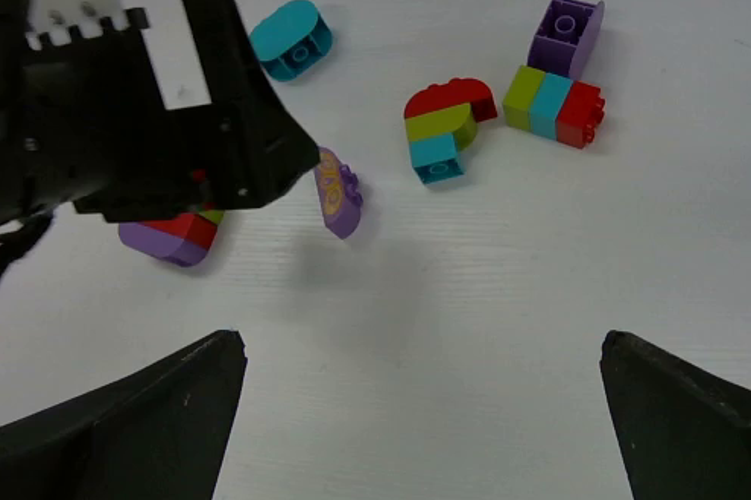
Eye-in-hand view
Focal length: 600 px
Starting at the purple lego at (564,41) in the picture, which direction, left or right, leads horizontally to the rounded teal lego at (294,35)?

left

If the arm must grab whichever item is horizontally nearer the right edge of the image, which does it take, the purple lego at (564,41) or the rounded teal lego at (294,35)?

the purple lego

